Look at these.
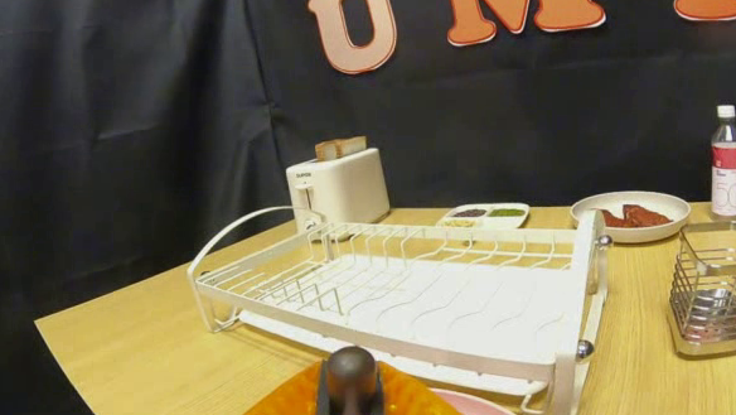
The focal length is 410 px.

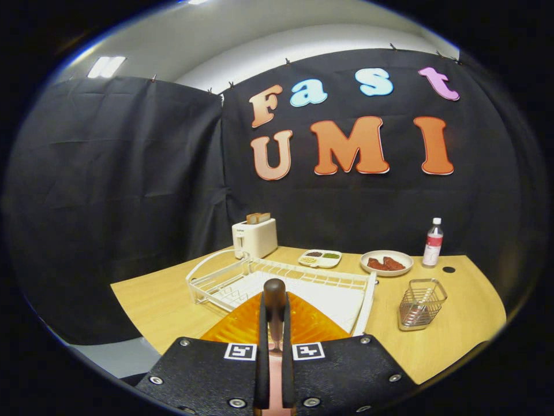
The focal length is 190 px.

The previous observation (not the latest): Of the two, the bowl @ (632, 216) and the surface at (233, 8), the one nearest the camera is the bowl @ (632, 216).
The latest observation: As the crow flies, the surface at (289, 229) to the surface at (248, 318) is 86.6 centimetres.
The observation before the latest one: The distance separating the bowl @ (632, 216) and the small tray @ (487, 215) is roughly 25.1 centimetres.
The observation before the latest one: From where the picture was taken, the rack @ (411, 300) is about 44.3 centimetres away.
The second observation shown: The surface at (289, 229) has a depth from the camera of 94.9 centimetres.
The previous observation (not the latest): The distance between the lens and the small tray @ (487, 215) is 69.3 centimetres.
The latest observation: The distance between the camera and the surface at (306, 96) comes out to 85.1 centimetres.
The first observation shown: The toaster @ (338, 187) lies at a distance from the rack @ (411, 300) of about 30.8 centimetres.
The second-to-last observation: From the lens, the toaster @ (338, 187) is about 69.0 centimetres away.
